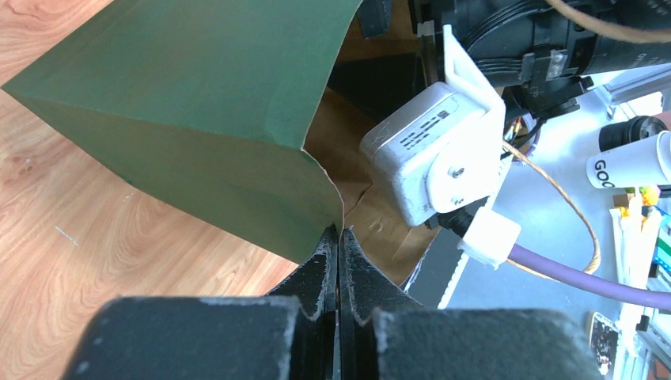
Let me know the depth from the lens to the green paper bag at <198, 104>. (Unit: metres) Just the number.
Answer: 0.130
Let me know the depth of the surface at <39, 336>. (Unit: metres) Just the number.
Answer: 0.266
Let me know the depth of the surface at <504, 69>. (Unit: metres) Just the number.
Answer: 0.164
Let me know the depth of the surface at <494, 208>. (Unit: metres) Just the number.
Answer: 0.505
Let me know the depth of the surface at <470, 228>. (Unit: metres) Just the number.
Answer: 0.141
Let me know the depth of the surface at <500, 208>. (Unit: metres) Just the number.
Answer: 0.512
